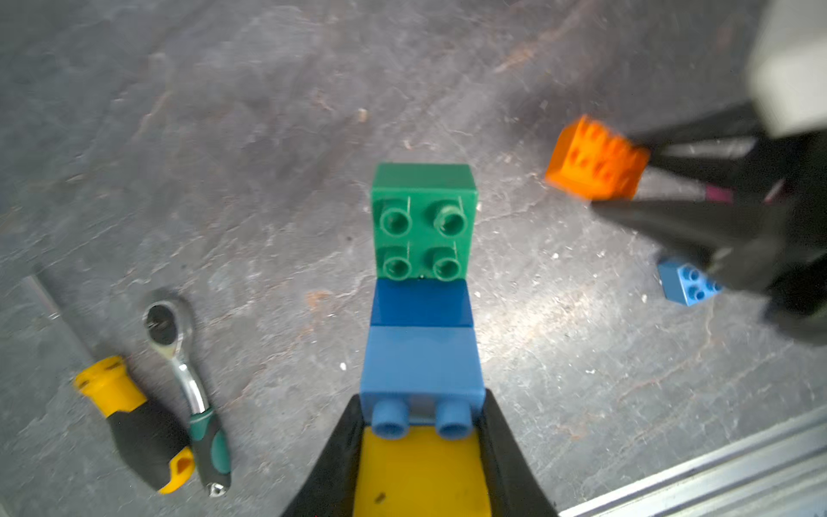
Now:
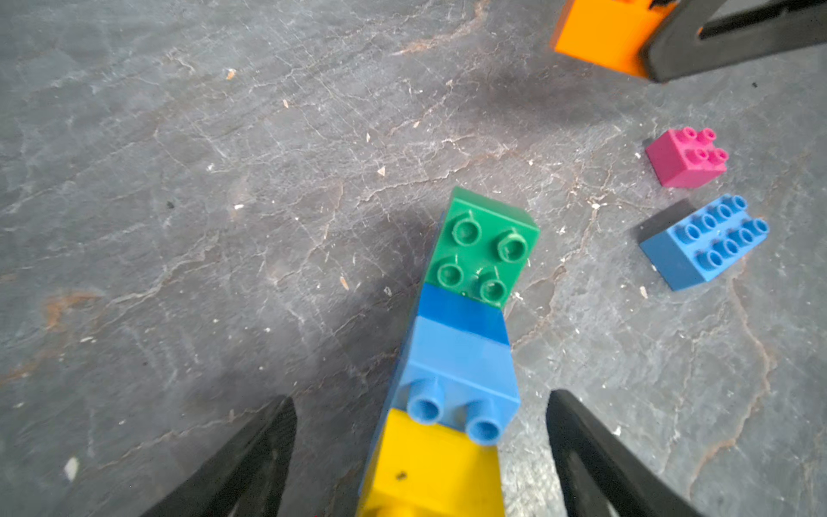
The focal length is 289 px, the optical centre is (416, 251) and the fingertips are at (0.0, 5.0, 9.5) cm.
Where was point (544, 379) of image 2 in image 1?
[559, 344]
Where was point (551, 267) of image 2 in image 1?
[584, 281]
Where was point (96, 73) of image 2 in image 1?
[271, 125]
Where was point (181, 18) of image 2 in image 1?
[311, 46]
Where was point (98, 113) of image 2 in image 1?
[286, 165]
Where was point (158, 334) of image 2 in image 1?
[362, 314]
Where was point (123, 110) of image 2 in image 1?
[300, 161]
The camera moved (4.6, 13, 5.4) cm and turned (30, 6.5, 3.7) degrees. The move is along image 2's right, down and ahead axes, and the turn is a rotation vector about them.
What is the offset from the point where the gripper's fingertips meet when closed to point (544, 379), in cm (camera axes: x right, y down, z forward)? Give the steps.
Same point in image 1: (559, 344)
Lens distortion: small
Corrected for the turn = (559, 344) rotated by (-30, -6.5, -3.7) degrees = (578, 541)
Disparity in y = 541 − 379 = 162 px
Pixels from centre = 541 − 251 = 290 px
Depth = (focal length × move down − pixels from centre × move ahead) ÷ disparity = (289 × 13 − 290 × 5.4) ÷ 162 = (3757 − 1566) ÷ 162 = 2191 ÷ 162 = 13.5 cm
Right of the camera ≈ 5.9 cm
Down from the camera ≈ 5.6 cm
Offset = (right, down, depth) − fingertips = (5.9, 5.6, 13.5) − (0.0, 5.0, 9.5) = (5.9, 0.6, 4.0) cm
Would the fingertips close on that exact spot? no
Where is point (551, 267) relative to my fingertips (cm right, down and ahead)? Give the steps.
Same point in image 1: (584, 281)
Lens distortion: small
Corrected for the turn = (584, 281) rotated by (-30, -6.5, -3.7) degrees = (578, 439)
Disparity in y = 439 − 267 = 172 px
Pixels from centre = 439 − 251 = 188 px
Depth = (focal length × move down − pixels from centre × move ahead) ÷ disparity = (289 × 13 − 188 × 5.4) ÷ 172 = (3757 − 1015.2) ÷ 172 = 2741.8 ÷ 172 = 15.9 cm
Right of the camera = (x − centre x) × depth ÷ focal length = (551 − 416) × 15.9 ÷ 289 = 7.4 cm
Down from the camera = (y − centre y) × depth ÷ focal length = (267 − 251) × 15.9 ÷ 289 = 0.9 cm
Offset = (right, down, depth) − fingertips = (7.4, 0.9, 15.9) − (0.0, 5.0, 9.5) = (7.4, -4.1, 6.4) cm
Would the fingertips close on that exact spot? no
